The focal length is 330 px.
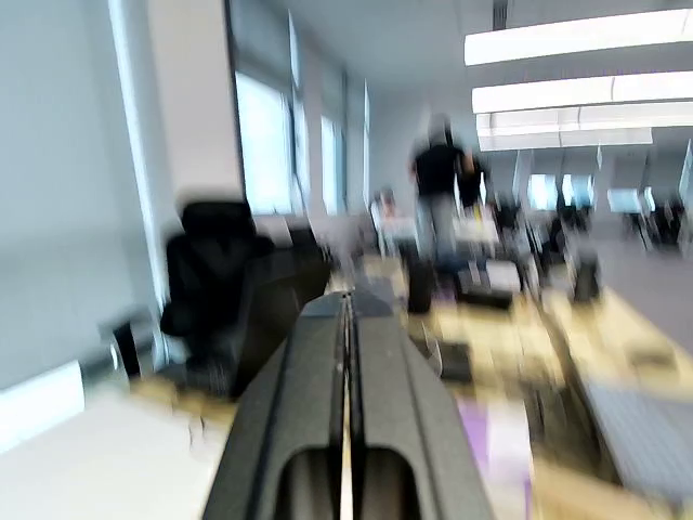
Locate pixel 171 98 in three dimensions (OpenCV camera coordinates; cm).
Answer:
(-77.7, -81.0, 146.6)

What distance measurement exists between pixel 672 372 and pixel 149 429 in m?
1.080

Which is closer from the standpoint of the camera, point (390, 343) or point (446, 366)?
point (390, 343)

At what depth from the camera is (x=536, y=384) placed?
0.687m

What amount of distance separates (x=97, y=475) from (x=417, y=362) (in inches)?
22.99

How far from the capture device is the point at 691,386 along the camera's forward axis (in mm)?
676

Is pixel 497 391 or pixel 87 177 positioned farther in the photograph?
pixel 87 177

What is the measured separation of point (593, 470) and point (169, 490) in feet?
1.948

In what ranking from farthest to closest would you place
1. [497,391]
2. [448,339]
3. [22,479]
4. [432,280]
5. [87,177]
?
[87,177] → [432,280] → [448,339] → [497,391] → [22,479]

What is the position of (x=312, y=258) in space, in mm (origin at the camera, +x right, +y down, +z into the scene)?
(-75, -48, 724)

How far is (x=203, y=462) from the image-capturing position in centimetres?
47.8

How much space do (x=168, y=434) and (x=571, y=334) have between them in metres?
1.025

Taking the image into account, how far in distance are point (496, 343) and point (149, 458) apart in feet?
2.629

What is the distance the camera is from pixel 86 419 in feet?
1.831

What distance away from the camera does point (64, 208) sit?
1412 mm

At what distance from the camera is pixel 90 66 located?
4.674 ft

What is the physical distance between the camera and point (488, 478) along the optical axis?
40.6 centimetres

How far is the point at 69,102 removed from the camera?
1.379m

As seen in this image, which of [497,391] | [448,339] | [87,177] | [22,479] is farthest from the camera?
[87,177]

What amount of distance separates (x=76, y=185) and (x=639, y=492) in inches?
78.68

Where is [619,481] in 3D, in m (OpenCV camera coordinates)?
(0.376, 0.276, 0.445)

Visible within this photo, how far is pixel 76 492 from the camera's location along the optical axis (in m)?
0.423

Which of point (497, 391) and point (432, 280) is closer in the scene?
point (497, 391)
